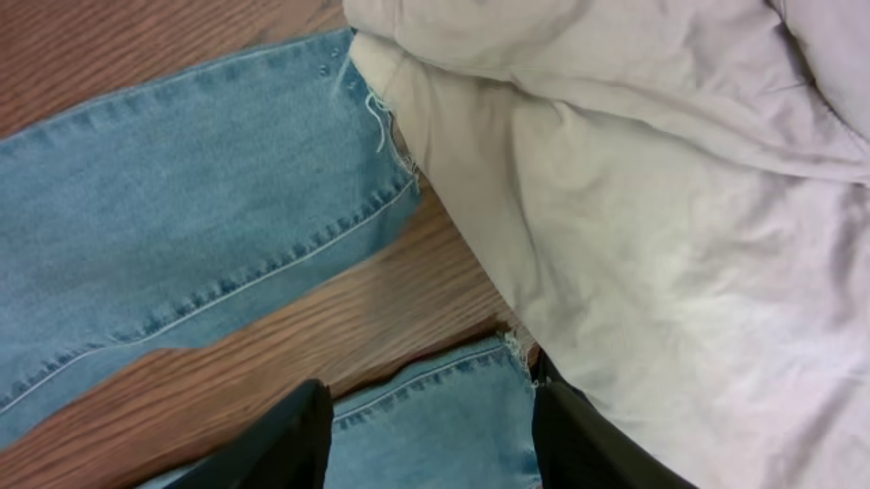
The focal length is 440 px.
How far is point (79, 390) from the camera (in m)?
0.287
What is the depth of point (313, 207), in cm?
27.0
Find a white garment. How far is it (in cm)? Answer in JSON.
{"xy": [639, 154], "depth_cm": 24.9}
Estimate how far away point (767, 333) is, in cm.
26.9
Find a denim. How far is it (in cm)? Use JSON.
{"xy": [200, 192], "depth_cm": 26.4}
